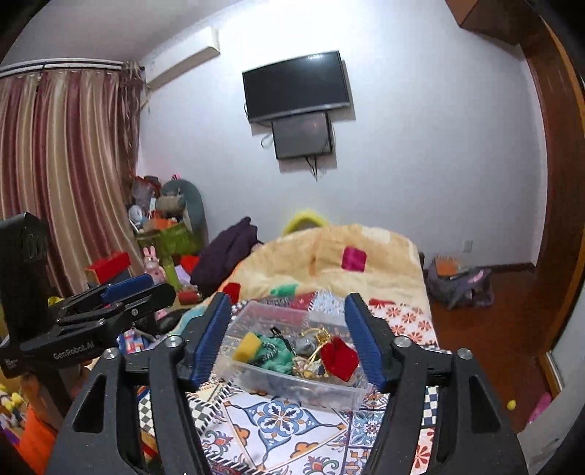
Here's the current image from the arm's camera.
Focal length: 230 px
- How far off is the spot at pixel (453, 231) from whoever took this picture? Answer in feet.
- About 4.4ft
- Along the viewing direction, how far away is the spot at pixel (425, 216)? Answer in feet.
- About 4.5ft
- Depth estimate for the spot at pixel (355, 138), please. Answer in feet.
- About 4.4ft
